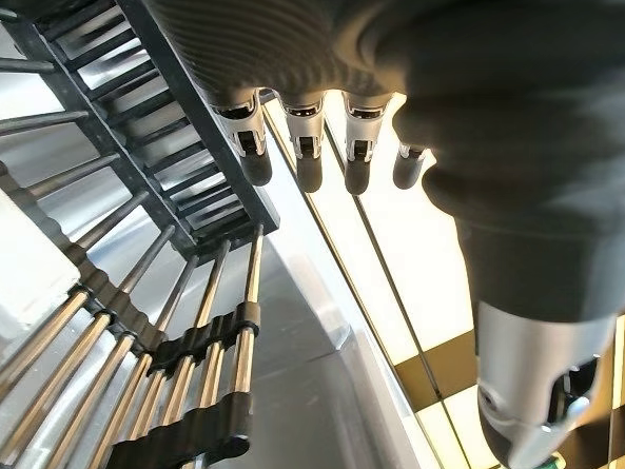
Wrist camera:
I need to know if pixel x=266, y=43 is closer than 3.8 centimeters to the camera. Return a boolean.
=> false
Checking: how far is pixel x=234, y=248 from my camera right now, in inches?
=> That's 10.3 inches.
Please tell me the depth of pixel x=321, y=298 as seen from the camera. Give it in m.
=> 0.325 meters.
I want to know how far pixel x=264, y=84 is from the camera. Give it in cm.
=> The depth is 9.1 centimeters.
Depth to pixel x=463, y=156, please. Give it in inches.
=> The camera is 2.1 inches from pixel x=463, y=156.
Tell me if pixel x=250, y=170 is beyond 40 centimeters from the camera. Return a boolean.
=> false
